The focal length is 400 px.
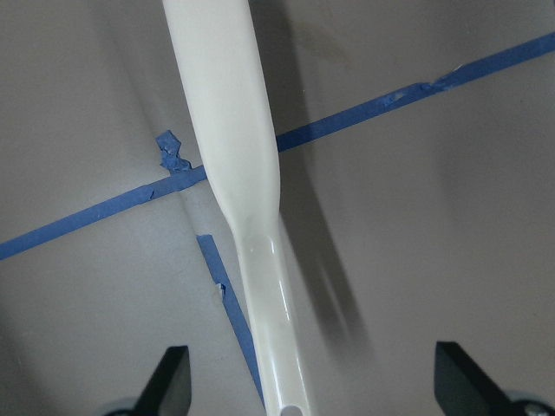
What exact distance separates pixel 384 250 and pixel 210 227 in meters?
0.111

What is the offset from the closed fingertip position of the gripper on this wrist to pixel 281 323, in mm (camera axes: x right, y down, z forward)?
(-11, 2, 47)

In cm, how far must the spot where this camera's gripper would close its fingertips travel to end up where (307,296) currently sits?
10.1

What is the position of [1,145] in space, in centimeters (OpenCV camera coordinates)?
(-17.4, -3.9, 25.2)

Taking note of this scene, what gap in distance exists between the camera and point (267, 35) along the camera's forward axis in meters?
0.235

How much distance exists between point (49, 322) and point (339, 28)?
0.265m

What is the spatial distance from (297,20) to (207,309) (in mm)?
188

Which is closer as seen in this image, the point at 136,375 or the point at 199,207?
the point at 199,207

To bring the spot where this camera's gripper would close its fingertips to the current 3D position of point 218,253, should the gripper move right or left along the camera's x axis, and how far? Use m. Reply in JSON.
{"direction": "left", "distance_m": 0.050}

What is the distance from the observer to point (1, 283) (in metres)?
0.267

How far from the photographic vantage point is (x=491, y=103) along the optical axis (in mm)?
238

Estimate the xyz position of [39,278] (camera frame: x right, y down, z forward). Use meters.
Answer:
(-0.158, 0.047, 0.266)

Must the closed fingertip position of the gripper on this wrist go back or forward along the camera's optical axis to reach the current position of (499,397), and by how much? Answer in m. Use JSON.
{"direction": "back", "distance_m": 0.050}

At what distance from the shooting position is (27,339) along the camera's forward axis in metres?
0.274

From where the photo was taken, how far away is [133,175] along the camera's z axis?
0.252 m

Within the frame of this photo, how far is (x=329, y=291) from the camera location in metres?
0.260

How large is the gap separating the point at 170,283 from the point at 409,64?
0.200m

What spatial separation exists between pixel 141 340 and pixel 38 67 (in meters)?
0.184

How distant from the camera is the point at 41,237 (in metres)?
0.261

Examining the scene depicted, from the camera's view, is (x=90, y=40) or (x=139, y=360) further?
(x=139, y=360)

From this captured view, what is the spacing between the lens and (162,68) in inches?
9.48

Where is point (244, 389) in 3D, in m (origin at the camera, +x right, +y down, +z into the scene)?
(-0.023, 0.123, 0.274)

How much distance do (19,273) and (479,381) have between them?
0.274 meters

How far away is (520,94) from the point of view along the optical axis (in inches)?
9.32

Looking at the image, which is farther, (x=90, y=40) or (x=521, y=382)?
(x=521, y=382)
